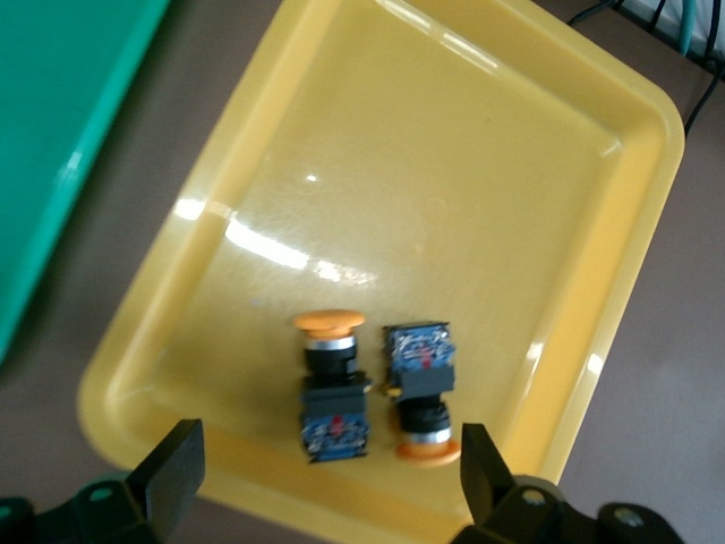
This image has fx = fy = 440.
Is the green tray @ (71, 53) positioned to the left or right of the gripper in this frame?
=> left
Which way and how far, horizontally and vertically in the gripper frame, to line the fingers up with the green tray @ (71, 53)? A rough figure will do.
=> 0.15 m to the left and 0.17 m up
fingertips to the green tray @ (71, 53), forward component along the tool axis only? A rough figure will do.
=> 0.09 m
